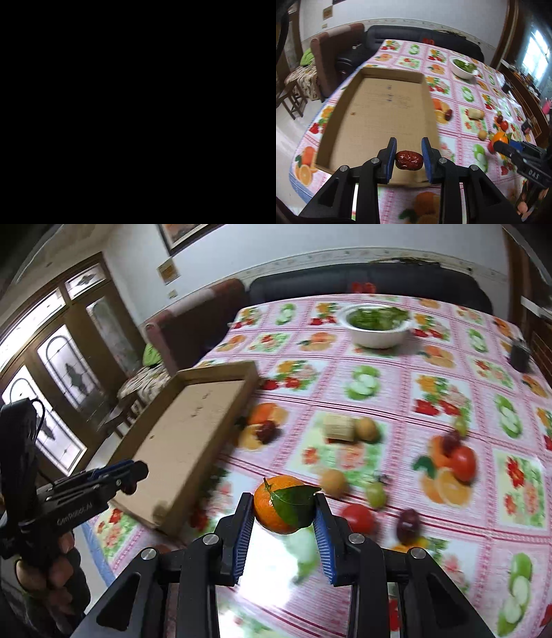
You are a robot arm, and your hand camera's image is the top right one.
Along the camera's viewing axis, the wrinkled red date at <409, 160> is 4.2 inches out.
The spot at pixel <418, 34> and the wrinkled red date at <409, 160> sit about 60.7 inches from each other.
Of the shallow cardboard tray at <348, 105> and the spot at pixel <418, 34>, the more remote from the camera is the spot at pixel <418, 34>.
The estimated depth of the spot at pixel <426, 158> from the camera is 3.5 inches.
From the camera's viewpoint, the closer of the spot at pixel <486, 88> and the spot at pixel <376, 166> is the spot at pixel <376, 166>.
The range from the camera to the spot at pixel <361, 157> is 6.5 inches.
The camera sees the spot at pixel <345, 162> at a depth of 6.0 inches.
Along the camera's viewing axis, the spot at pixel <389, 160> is 3.1 inches out.
